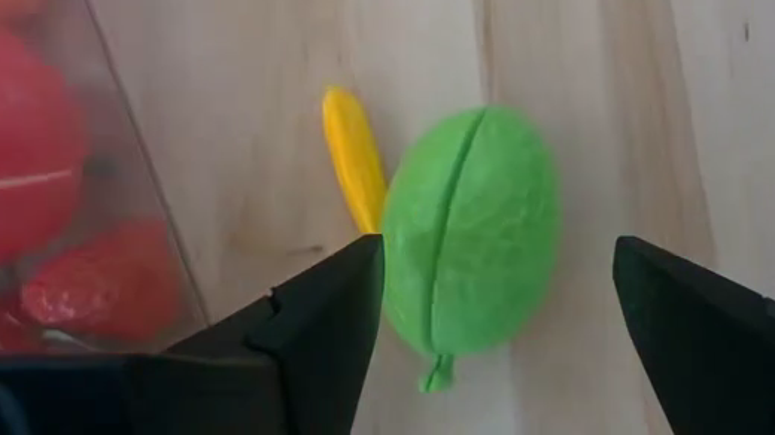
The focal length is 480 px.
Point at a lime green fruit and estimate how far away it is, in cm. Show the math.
Pixel: (471, 230)
Edges: (468, 111), (473, 352)
Apparent span = sqrt((473 - 468)^2 + (352 - 111)^2) = 241 px
True span: about 6.3 cm
Depth = focal length * true span / apparent span = 480 * 6.3 / 241 = 12.5 cm
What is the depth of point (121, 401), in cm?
3.5
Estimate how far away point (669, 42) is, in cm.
17.2
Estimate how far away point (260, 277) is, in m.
0.155
